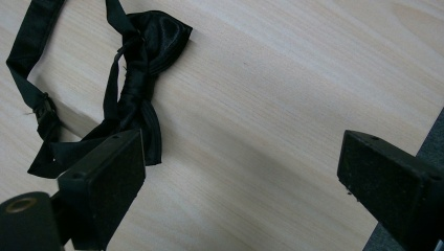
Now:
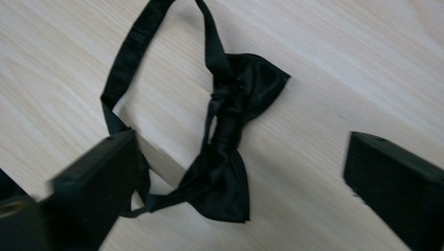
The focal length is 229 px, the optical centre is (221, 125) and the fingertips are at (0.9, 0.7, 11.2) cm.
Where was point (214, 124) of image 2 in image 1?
[122, 78]
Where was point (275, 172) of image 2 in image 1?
[189, 119]
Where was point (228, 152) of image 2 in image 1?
[138, 102]
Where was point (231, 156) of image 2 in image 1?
[141, 106]
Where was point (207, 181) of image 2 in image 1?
[118, 130]
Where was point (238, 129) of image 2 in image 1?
[147, 82]
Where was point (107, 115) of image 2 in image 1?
[18, 81]
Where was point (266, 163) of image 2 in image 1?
[180, 113]
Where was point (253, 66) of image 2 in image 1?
[157, 21]
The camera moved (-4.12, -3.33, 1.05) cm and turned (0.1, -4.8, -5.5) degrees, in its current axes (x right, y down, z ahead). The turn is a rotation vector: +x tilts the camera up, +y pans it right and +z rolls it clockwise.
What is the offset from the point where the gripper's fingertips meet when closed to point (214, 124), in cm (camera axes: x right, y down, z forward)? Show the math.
Same point in image 1: (122, 78)
Lens distortion: small
Without the rotation = (122, 78) rotated by (-0.1, 4.8, 5.5) degrees = (149, 72)
Disparity in x = 149 - 214 = -65 px
Pixels from centre = 149 - 221 = -72 px
Depth = (focal length · move right - pixels from centre · move ahead) / disparity = (229 · (-4.12) - (-72) · 1.05) / (-65) = (-943.48 - (-75.6)) / (-65) = -867.88 / (-65) = 13.4 cm
Right of the camera = (x - centre x) · depth / focal length = (214 - 221) · 13.4 / 229 = -0.4 cm
Down from the camera = (y - centre y) · depth / focal length = (124 - 125) · 13.4 / 229 = -0.1 cm
From the fingertips = (right, down, depth) - fingertips = (-0.4, -0.1, 13.4) - (0.9, 0.7, 11.2) = (-1.3, -0.8, 2.2) cm
Between the fingers? no
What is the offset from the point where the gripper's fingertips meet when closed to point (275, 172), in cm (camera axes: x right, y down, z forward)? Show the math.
Same point in image 1: (189, 119)
Lens distortion: small
Without the rotation = (189, 119) rotated by (-0.1, 4.8, 5.5) degrees = (209, 117)
Disparity in x = 209 - 275 = -66 px
Pixels from centre = 209 - 221 = -12 px
Depth = (focal length · move right - pixels from centre · move ahead) / disparity = (229 · (-4.12) - (-12) · 1.05) / (-66) = (-943.48 - (-12.6)) / (-66) = -930.88 / (-66) = 14.1 cm
Right of the camera = (x - centre x) · depth / focal length = (275 - 221) · 14.1 / 229 = 3.3 cm
Down from the camera = (y - centre y) · depth / focal length = (172 - 125) · 14.1 / 229 = 2.9 cm
From the fingertips = (right, down, depth) - fingertips = (3.3, 2.9, 14.1) - (0.9, 0.7, 11.2) = (2.4, 2.2, 2.9) cm
Between the fingers? no
